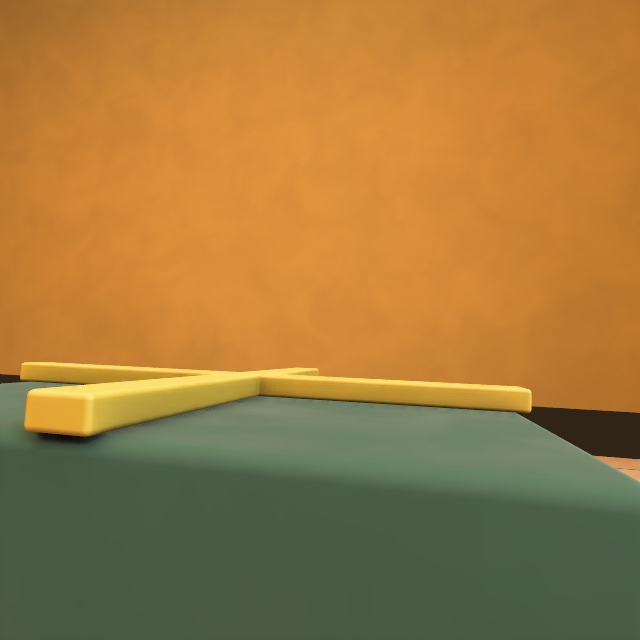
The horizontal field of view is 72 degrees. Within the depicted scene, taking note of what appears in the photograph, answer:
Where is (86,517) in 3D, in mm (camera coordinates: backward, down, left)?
(-119, 54, 63)

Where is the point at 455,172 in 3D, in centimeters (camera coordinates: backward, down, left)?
(-266.7, -89.8, -82.5)

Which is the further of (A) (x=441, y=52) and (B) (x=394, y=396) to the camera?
(A) (x=441, y=52)

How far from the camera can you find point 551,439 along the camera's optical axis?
14.5cm

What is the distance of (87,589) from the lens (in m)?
0.117

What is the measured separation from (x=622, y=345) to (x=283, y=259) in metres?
2.019

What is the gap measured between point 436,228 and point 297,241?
87.5 cm

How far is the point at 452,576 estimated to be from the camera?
9.8 centimetres

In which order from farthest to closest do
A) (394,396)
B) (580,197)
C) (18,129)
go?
1. (18,129)
2. (580,197)
3. (394,396)

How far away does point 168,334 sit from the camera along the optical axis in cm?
299.2

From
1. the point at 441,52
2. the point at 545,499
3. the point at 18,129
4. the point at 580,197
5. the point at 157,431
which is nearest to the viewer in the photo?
the point at 545,499

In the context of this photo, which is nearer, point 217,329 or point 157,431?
point 157,431

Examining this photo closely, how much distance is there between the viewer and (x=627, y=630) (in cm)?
9.0

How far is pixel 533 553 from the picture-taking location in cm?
9.5

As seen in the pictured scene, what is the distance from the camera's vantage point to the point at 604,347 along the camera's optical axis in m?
2.412

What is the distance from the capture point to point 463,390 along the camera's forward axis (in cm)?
22.3

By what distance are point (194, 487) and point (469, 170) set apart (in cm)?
286.5

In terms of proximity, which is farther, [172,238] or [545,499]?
[172,238]

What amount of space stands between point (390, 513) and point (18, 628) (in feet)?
0.357

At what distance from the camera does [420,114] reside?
2744 mm

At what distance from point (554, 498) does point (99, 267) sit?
11.473 feet

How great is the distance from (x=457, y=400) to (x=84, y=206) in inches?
142.26

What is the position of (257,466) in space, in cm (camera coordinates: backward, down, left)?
(-11.1, 3.7, 1.6)
